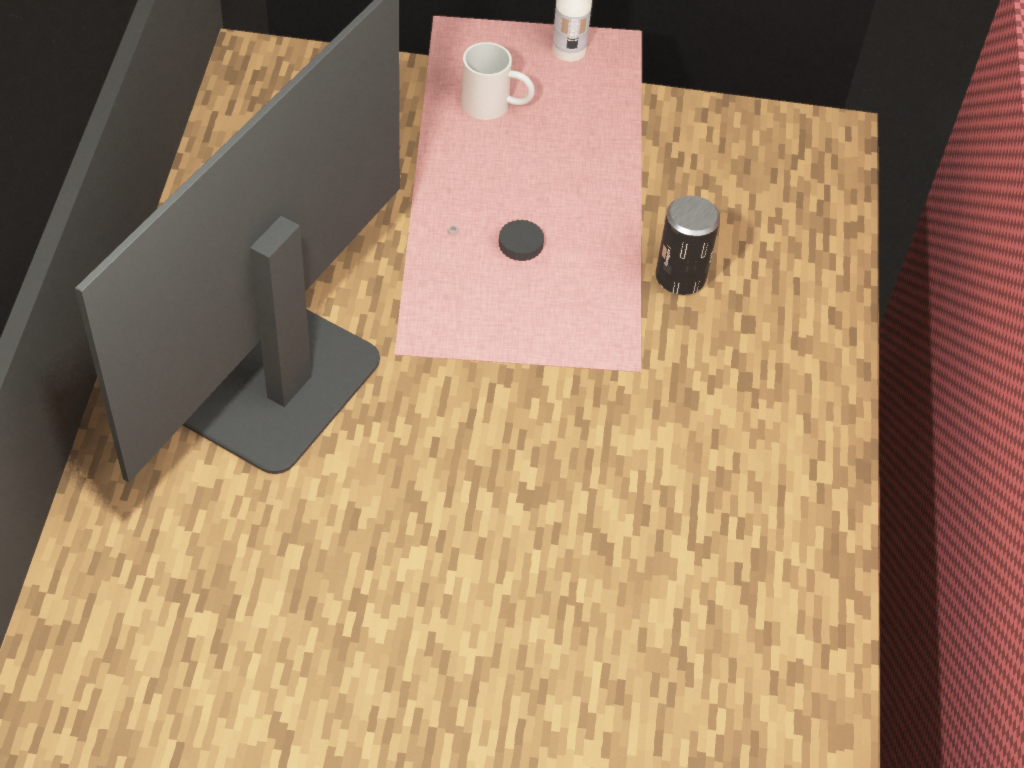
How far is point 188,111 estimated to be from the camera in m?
2.229

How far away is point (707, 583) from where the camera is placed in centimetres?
184.6

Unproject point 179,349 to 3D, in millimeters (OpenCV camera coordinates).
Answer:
(-345, -36, 1707)

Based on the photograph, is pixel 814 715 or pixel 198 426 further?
pixel 198 426

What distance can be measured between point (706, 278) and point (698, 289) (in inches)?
0.70

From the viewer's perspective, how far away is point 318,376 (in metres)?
1.977

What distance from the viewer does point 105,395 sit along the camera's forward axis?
5.321 ft

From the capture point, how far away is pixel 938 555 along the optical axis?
2068 millimetres

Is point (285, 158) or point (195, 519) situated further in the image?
point (195, 519)

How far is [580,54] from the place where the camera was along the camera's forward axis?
2337mm

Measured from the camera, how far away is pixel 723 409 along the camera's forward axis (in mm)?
1991

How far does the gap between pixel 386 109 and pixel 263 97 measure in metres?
0.444

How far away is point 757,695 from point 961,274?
0.695 meters

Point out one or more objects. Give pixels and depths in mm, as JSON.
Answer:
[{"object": "monitor", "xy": [253, 268], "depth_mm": 1763}, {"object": "cap", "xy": [521, 240], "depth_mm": 2114}]

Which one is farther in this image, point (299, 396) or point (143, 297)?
point (299, 396)

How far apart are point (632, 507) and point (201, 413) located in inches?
20.36

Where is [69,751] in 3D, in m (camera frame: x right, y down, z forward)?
(-0.454, 0.377, 1.689)

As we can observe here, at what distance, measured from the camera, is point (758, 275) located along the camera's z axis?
2121mm
